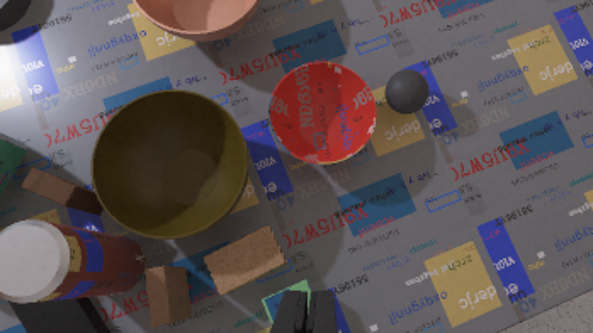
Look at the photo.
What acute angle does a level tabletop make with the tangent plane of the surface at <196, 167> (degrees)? 0 deg
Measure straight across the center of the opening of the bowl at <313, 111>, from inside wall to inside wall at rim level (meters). 0.096 m
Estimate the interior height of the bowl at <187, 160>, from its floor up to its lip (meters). 0.056 m
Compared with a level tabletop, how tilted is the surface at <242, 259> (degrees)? 0 deg
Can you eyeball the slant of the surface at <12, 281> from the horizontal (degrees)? 0 deg
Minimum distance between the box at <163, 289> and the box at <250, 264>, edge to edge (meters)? 0.024 m
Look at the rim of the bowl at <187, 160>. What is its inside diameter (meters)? 0.126 m
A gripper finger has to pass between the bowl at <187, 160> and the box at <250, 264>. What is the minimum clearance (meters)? 0.020 m
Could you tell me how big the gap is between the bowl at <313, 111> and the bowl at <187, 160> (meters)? 0.026 m
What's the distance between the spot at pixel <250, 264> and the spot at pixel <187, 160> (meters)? 0.124 m
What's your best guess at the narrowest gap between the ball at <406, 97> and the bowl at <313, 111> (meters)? 0.020 m
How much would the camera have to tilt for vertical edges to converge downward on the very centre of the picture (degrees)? 14 deg
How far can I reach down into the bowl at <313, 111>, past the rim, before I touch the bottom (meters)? 0.035 m
